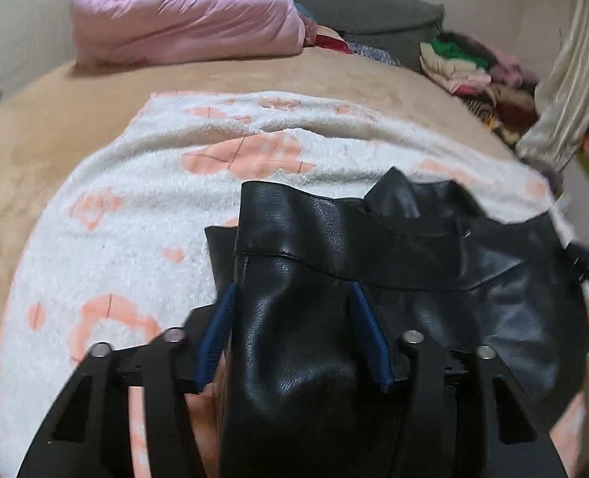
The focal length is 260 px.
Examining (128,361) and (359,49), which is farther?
(359,49)

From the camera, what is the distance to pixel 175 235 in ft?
0.649

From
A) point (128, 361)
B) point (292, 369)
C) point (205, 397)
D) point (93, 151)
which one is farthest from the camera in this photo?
point (93, 151)

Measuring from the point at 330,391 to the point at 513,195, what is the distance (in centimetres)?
55.0

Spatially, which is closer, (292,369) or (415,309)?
(292,369)

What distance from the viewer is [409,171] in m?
0.333

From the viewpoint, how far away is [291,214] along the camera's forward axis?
0.152 metres

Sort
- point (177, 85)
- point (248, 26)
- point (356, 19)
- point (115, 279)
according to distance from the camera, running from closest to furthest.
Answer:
1. point (115, 279)
2. point (177, 85)
3. point (248, 26)
4. point (356, 19)

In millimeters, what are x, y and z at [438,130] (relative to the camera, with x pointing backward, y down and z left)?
(-551, -271, -373)

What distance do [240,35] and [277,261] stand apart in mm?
775

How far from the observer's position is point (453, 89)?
3.769 ft

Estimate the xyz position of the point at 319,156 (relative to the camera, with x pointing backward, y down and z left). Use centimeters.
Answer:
(-30.7, -10.1, -3.1)

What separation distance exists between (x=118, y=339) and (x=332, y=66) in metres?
1.011

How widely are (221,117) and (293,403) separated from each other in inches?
13.66

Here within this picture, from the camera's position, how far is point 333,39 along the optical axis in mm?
1169

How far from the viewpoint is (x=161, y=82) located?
17.58 inches

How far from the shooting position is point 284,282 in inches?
5.03

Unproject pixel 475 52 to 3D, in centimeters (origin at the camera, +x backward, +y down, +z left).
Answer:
(-101.3, -115.1, -115.6)

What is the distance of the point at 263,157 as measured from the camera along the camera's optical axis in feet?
0.929

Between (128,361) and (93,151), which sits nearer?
(128,361)

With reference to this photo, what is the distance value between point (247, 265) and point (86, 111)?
48.9 centimetres

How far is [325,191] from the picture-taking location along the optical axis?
274 millimetres

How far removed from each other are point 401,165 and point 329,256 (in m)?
0.266
